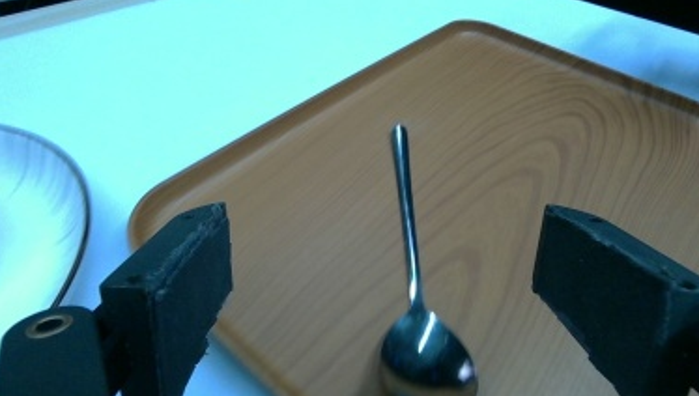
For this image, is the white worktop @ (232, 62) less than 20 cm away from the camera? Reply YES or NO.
NO
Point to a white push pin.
This image doesn't seem to have a white push pin in it.
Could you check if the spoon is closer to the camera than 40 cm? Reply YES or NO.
YES
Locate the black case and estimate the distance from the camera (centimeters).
I can't see the black case here.
